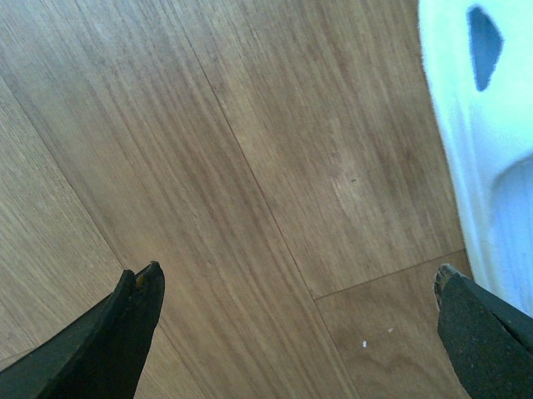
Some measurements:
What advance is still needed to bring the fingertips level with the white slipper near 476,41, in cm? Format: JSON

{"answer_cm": 5.5}

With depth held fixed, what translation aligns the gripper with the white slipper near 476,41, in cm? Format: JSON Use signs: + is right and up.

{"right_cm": 6.7, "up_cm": 6.1}

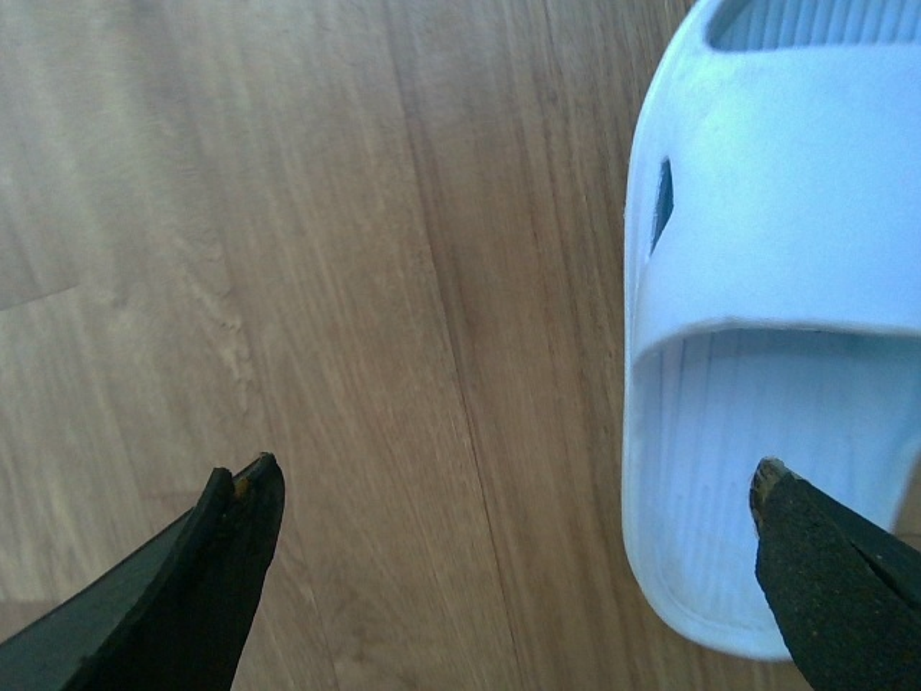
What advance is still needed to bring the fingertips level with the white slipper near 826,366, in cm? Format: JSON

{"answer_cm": 8.7}

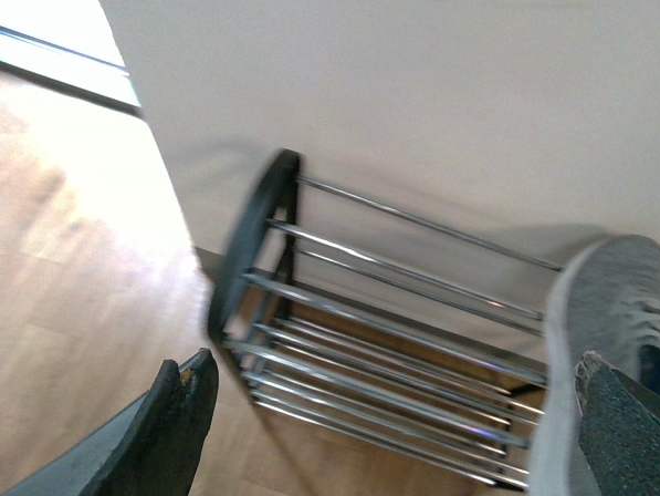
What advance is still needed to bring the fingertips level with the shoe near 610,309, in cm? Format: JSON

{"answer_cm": 19.2}

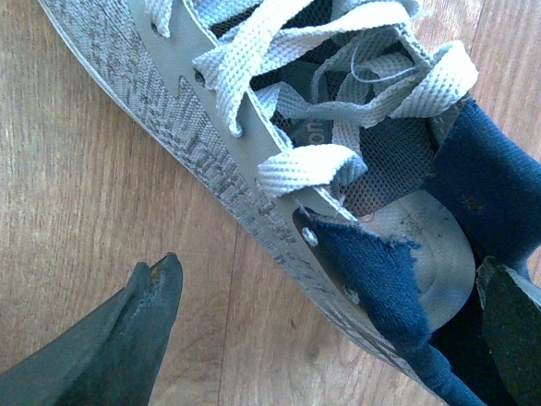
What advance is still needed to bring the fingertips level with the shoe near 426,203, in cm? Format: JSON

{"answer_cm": 5.3}

